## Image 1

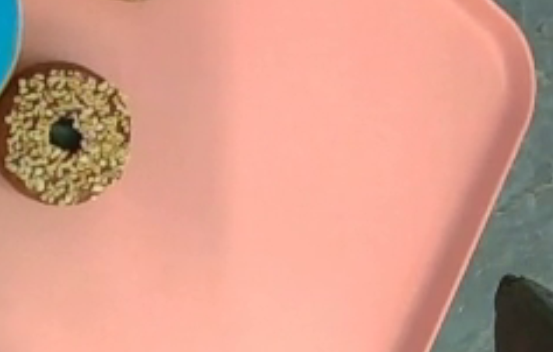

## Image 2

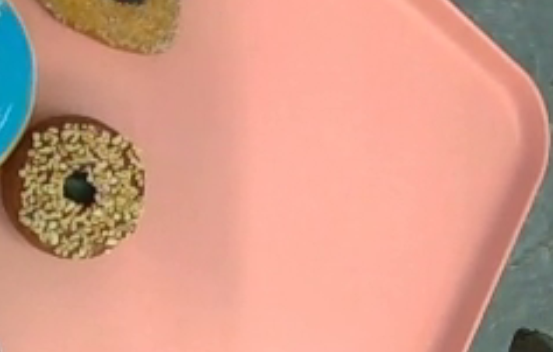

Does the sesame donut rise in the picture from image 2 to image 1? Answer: Yes
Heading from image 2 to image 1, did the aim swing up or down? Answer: Down
